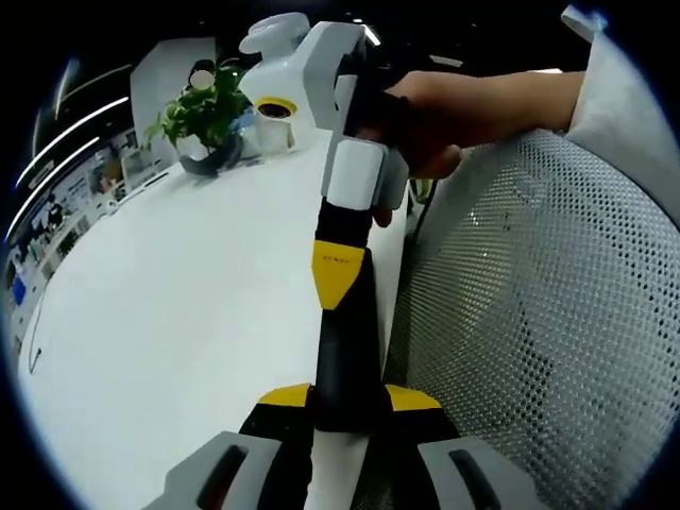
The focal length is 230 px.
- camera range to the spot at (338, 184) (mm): 91
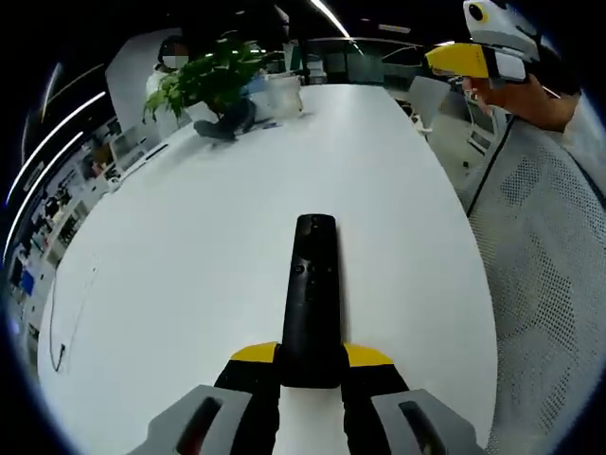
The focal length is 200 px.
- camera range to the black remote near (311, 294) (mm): 123
